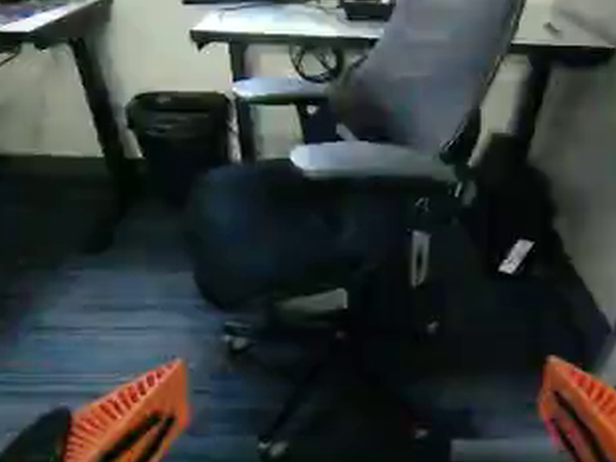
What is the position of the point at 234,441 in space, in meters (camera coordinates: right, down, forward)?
(-0.176, 0.509, 1.132)

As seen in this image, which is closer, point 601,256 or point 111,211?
point 601,256

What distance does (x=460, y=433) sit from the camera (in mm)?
1124

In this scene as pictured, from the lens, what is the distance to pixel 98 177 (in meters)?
2.208

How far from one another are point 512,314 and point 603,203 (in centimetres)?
44.3

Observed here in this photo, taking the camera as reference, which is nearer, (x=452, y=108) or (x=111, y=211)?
(x=452, y=108)

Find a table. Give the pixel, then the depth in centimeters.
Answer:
(280, 24), 142.4 centimeters

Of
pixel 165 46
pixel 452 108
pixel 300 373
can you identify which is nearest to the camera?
pixel 452 108

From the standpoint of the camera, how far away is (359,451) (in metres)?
1.092

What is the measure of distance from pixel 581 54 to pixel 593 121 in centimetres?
23.6

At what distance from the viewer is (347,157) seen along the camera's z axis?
2.163 feet

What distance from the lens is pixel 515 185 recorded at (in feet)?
5.517

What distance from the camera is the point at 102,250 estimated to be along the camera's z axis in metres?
1.783

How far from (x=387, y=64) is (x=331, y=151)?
38.4 cm

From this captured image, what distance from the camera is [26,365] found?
4.426ft

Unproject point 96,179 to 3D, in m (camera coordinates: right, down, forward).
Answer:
(-0.922, -0.221, 2.195)

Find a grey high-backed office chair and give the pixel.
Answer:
(446, 36)

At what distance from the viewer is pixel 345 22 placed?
1.467 m

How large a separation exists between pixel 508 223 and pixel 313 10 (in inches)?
37.96
